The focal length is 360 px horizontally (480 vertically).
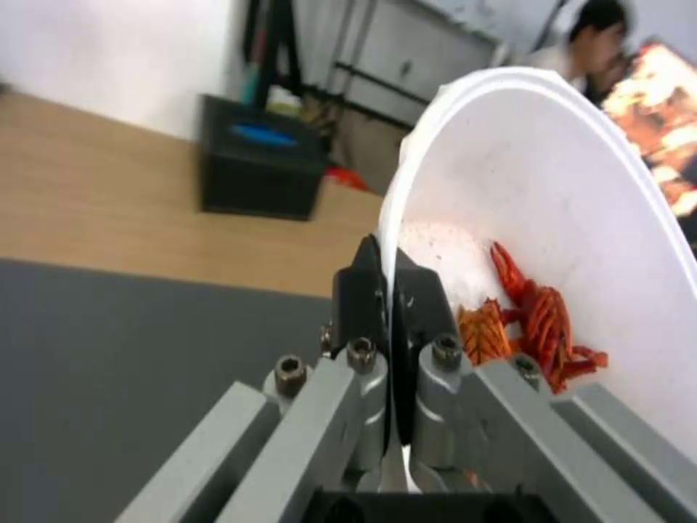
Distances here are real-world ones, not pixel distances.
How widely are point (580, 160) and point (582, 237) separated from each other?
3.8 centimetres

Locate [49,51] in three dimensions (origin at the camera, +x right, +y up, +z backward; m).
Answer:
(-0.464, 0.249, -0.553)

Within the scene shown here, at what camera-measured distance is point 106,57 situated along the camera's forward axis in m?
0.57

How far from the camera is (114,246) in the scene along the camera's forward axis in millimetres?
478

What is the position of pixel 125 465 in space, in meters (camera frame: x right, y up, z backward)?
(-0.216, -0.151, -0.346)

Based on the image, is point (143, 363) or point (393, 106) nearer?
point (143, 363)

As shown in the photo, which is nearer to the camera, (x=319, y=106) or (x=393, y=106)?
(x=319, y=106)

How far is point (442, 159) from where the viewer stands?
19.2 centimetres

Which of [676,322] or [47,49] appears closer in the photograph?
[676,322]

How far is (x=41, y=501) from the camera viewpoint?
30.9cm

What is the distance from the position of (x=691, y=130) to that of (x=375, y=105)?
7.452ft

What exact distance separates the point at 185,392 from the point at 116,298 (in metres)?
0.13

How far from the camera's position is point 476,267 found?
0.748ft

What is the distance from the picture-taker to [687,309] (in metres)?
0.19

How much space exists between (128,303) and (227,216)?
19.8 cm

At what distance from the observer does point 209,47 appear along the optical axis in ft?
1.95

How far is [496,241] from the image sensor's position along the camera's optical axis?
234 millimetres

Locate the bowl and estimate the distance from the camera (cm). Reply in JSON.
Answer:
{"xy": [567, 219], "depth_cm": 21.6}
